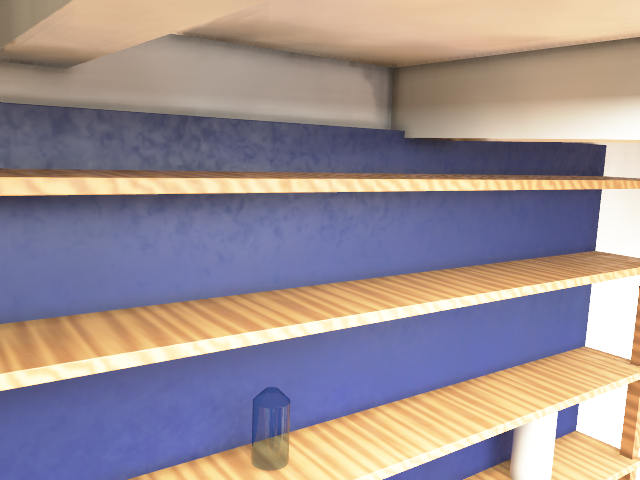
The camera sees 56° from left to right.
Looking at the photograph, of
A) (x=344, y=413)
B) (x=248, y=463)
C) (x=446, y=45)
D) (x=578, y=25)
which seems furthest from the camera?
(x=344, y=413)

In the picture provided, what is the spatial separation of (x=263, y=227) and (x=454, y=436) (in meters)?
0.775

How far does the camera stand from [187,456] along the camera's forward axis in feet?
4.767

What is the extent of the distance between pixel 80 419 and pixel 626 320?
245.4cm

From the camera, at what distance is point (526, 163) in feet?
6.827

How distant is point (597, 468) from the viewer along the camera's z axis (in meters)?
2.234

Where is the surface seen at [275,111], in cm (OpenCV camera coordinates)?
(-11.3, -32.7, 153.2)

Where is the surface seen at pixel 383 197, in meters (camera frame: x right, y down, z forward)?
(0.180, -0.121, 1.710)

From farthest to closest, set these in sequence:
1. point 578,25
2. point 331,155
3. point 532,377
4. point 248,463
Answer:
point 532,377 > point 331,155 > point 248,463 > point 578,25

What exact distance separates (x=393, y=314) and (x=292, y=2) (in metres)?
0.726

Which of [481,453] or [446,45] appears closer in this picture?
[446,45]

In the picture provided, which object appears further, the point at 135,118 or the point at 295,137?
the point at 295,137

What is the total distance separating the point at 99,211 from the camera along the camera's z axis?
1.248 m

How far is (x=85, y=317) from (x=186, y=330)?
0.751 ft

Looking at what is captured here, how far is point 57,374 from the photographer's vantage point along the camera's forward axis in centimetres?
97.0

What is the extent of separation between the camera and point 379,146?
65.93 inches

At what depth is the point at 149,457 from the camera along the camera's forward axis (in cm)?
139.4

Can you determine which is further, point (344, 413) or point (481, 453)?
point (481, 453)

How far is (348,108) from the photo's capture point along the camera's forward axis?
166.8 cm

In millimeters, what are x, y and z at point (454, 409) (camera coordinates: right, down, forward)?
(406, 512, 1816)

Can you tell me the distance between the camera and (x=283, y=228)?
1524 mm

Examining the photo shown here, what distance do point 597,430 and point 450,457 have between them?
111.0cm

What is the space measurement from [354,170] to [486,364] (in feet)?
3.031
